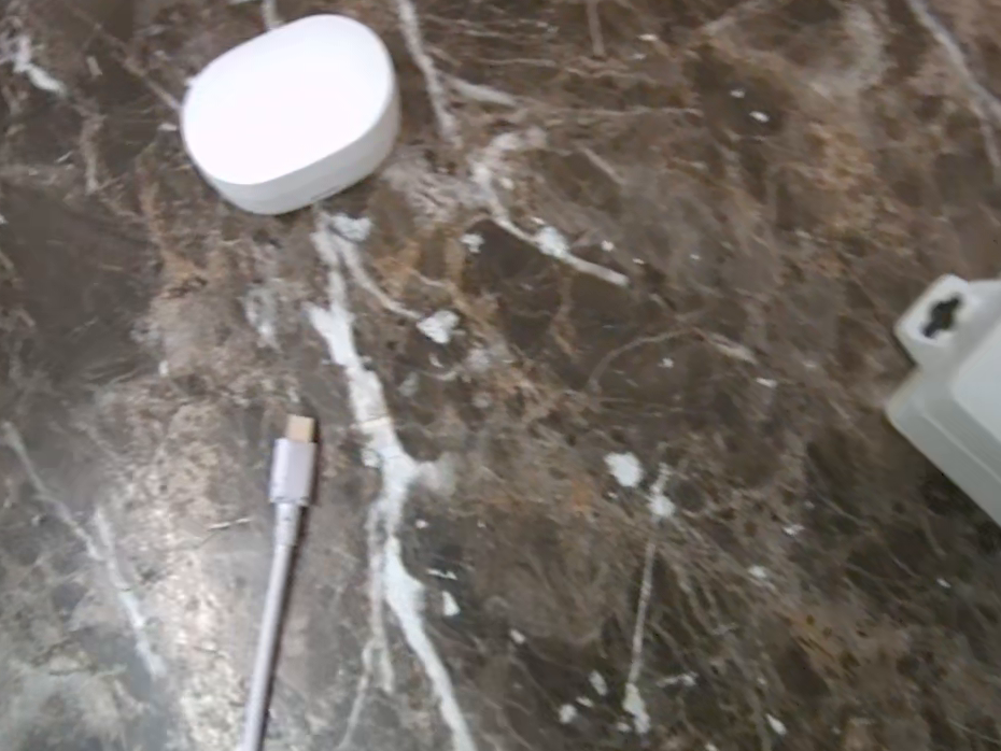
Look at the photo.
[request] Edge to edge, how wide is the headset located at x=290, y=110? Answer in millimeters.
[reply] Roughly 59 mm.
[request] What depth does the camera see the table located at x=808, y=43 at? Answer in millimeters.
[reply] Its depth is about 214 mm.
